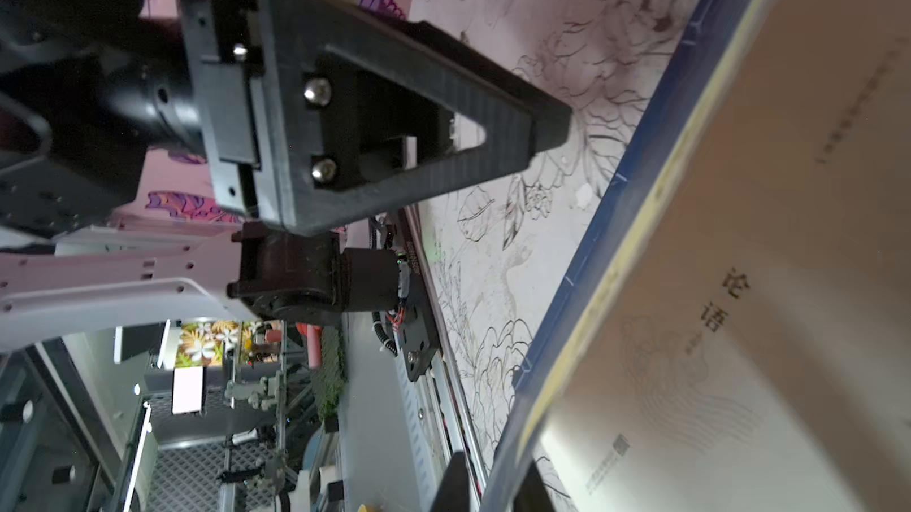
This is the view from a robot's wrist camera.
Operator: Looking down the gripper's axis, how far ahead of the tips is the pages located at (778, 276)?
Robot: 41 mm.
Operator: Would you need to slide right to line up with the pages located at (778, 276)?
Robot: Yes.
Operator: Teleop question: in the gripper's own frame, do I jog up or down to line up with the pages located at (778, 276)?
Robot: Up.
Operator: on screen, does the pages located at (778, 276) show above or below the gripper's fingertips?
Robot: Above.
